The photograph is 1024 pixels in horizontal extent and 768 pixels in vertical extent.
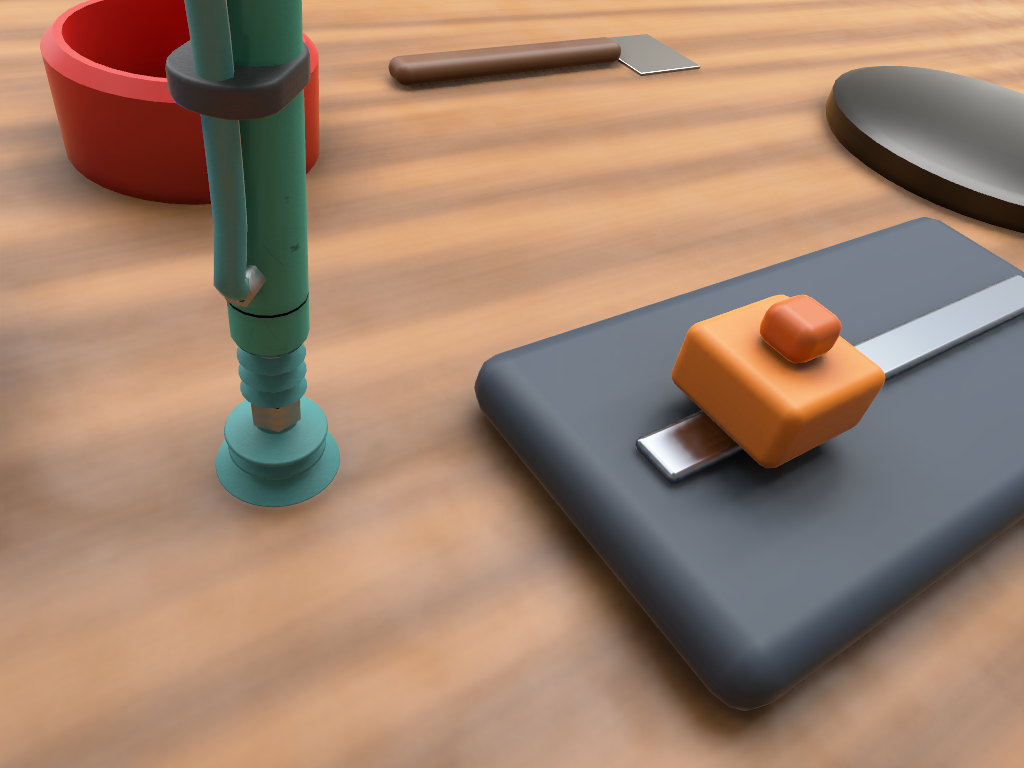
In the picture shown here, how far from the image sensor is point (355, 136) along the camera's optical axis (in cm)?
35.7

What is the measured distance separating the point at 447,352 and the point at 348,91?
0.643ft

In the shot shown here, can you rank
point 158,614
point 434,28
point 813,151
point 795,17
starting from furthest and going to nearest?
point 795,17 > point 434,28 > point 813,151 > point 158,614

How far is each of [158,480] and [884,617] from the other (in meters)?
0.187

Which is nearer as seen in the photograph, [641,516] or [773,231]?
[641,516]

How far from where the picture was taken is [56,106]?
0.292 m

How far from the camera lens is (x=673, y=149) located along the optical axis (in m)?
0.399

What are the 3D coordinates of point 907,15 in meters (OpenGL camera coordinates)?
(0.329, 0.307, -0.656)

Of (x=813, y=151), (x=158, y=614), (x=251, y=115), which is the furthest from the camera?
(x=813, y=151)

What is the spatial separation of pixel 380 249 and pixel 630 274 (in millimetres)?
97

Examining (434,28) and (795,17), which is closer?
(434,28)

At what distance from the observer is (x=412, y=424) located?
0.234 m

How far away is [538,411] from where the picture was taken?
21.7 centimetres

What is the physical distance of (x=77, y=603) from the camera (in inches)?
7.02

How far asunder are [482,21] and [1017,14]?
541mm

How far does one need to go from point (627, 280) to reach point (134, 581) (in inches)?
7.91

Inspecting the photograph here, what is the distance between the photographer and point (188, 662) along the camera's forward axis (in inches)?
6.79

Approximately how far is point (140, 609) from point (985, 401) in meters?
0.249

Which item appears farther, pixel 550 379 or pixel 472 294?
pixel 472 294

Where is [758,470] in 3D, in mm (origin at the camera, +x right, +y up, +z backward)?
(66, -23, -211)

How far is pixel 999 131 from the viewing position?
1.449ft

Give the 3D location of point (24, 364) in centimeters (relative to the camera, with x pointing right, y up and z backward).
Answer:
(-14.1, 0.6, -22.8)

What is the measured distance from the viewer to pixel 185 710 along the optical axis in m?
0.165
